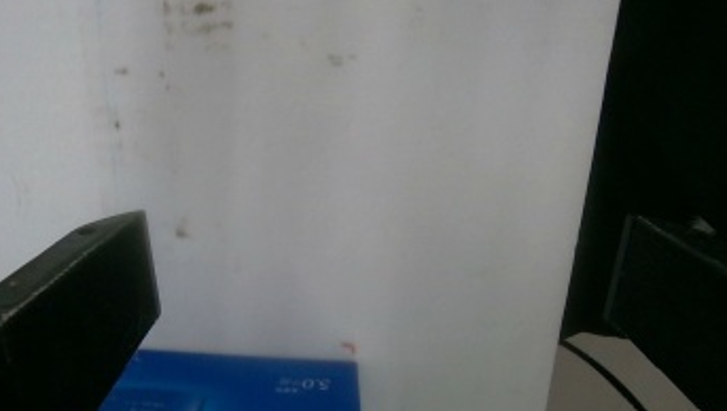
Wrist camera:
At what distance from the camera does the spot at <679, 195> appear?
Around 306 mm

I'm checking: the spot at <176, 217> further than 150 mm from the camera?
Yes

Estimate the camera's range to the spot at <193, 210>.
Around 285 mm

